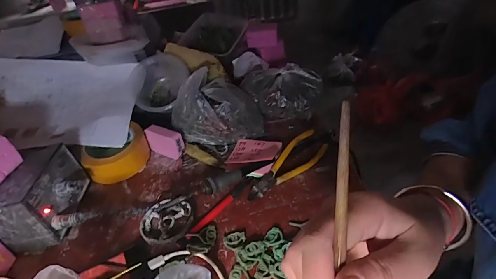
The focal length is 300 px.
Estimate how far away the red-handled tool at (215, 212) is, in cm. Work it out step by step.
Opposite edges: (186, 239), (250, 177)
Physical size parallel to the image plane ~ 12.0 cm
Apparent size = sqrt((250 - 186)**2 + (239 - 177)**2) = 89 px
Distance = focal length * physical size / apparent size = 300 * 12.0 / 89 = 40.4 cm
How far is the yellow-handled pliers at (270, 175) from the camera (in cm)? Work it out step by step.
Opposite edges: (313, 132), (248, 198)
Physical size parallel to the image plane ~ 13.8 cm
Apparent size = sqrt((313 - 248)**2 + (198 - 132)**2) = 93 px
Distance = focal length * physical size / apparent size = 300 * 13.8 / 93 = 44.5 cm
